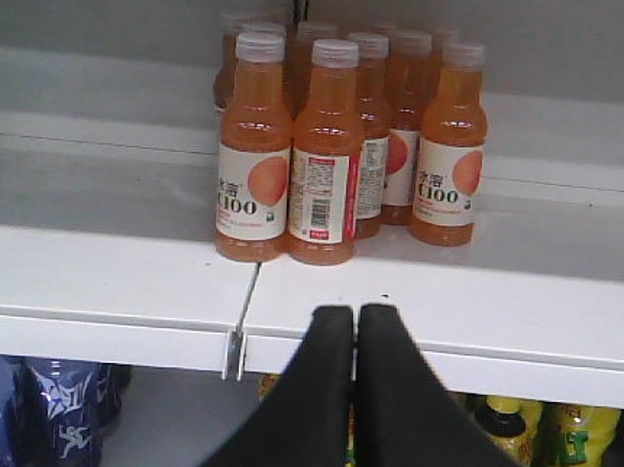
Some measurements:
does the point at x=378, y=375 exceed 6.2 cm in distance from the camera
Yes.

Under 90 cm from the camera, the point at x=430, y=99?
Yes.

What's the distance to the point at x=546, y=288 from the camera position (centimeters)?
64.5

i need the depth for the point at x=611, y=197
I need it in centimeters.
84.8

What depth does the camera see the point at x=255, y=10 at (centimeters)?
79.9

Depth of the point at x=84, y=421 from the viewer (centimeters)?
79.2

